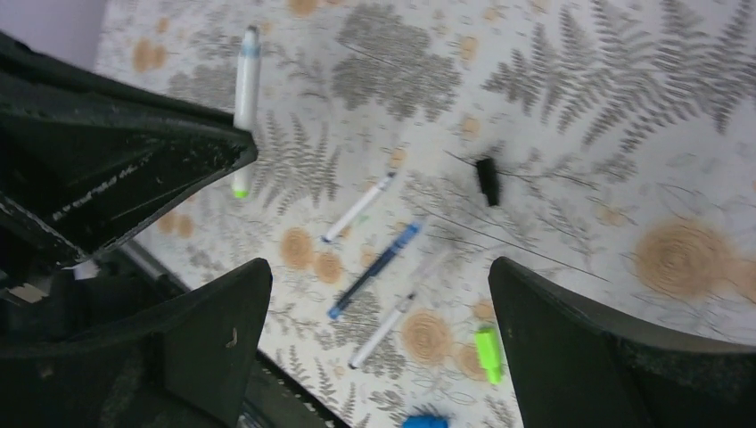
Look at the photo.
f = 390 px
Looking across the image horizontally, which side of the dark blue pen seen at 400,242 are the gripper fingers on?
left
where is the dark blue pen seen at 400,242 relative to the white pen seen at 382,185 in camera left/right, up/down, forward/back terms?
right: 15 mm / down: 46 mm / back: 12 mm
Which sideways direction, as seen in the image, moves the gripper away from the green cap seen at 487,338?
left
Does the green cap seen at 487,338 need to move down or up in the image so that it reaches the dark blue pen seen at 400,242?
up
